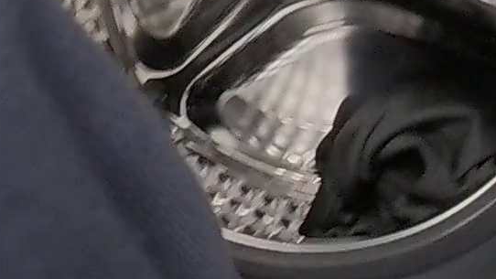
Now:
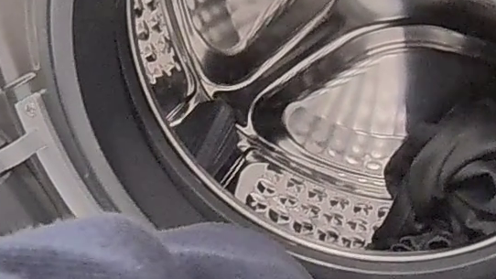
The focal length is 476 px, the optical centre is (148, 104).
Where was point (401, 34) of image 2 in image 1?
[338, 11]
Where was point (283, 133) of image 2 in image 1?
[217, 122]
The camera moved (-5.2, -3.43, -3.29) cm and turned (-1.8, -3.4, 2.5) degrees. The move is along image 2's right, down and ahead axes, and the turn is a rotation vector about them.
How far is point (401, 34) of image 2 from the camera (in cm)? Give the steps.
Same point in image 1: (338, 11)
Lens distortion: too large to triangulate
Depth: about 42.6 cm
